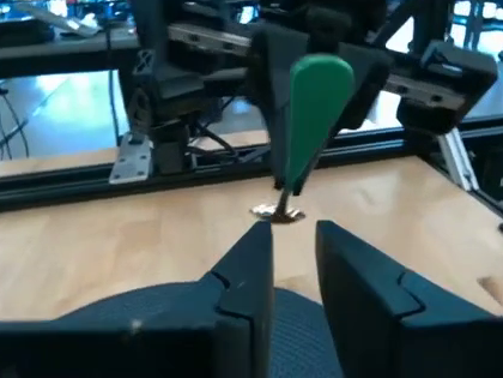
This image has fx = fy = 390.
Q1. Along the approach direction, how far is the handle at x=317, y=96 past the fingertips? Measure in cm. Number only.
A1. 1.8

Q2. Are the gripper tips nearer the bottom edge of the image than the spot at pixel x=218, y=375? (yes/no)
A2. No.

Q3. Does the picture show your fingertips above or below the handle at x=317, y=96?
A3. Below.

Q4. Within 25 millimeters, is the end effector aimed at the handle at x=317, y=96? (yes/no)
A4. No.

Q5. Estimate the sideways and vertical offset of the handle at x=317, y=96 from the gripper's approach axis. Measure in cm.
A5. right: 0.9, up: 3.5

